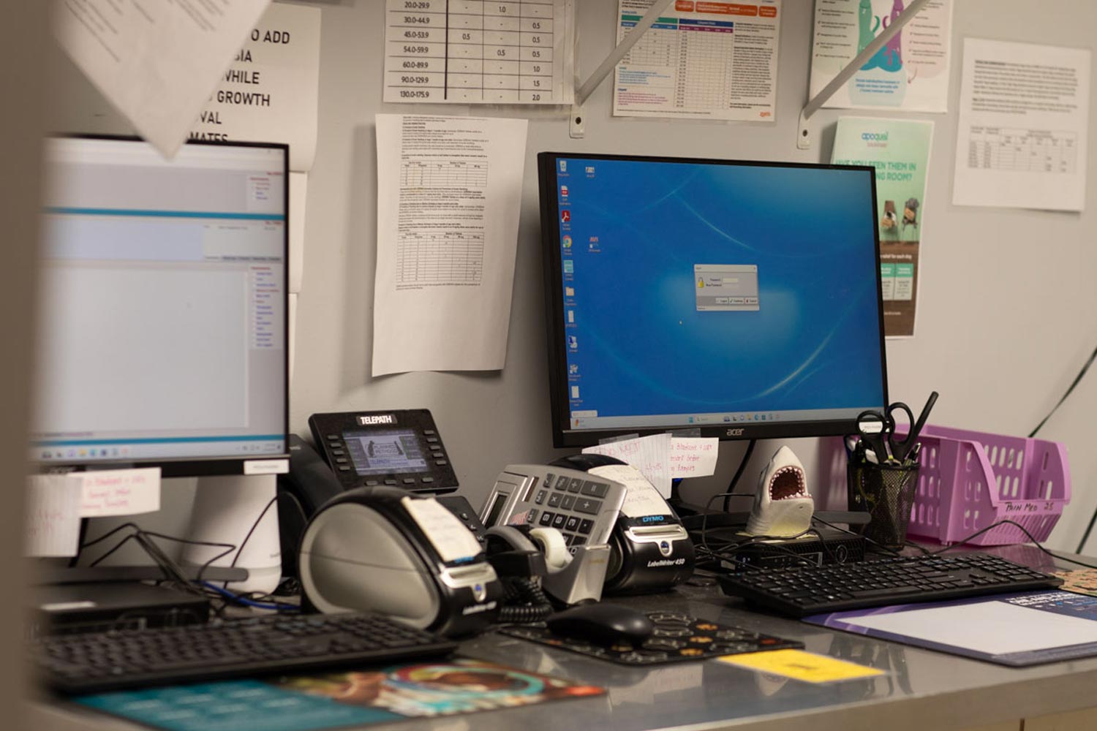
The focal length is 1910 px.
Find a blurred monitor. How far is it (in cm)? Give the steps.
Position in the image: (162, 306)
Edge pixels: (162, 474), (186, 145)
Size in pixels = √((186 - 162)² + (474 - 145)²) = 330 px
True size ≈ 31.0 cm
Distance = focal length · true size / size in pixels = 1910 · 31.0 / 330 = 179.4 cm
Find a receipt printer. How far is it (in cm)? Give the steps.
Position in the image: (397, 561)
Edge pixels: (305, 533), (500, 594)
Size in pixels = √((500 - 305)² + (594 - 533)²) = 204 px
True size ≈ 18.1 cm
Distance = focal length · true size / size in pixels = 1910 · 18.1 / 204 = 169.5 cm
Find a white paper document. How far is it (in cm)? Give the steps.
Position in the image: (445, 241)
Edge pixels: (434, 368), (454, 118)
Size in pixels = √((454 - 434)² + (368 - 118)²) = 251 px
True size ≈ 28.6 cm
Distance = focal length · true size / size in pixels = 1910 · 28.6 / 251 = 217.6 cm
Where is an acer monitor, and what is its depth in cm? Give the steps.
Position in the image: (709, 297)
Edge pixels: (548, 281), (880, 313)
Size in pixels = √((880 - 548)² + (313 - 281)²) = 334 px
True size ≈ 39.2 cm
Distance = focal length · true size / size in pixels = 1910 · 39.2 / 334 = 224.2 cm
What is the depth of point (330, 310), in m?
2.128
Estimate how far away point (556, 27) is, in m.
2.249
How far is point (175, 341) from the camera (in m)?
1.802
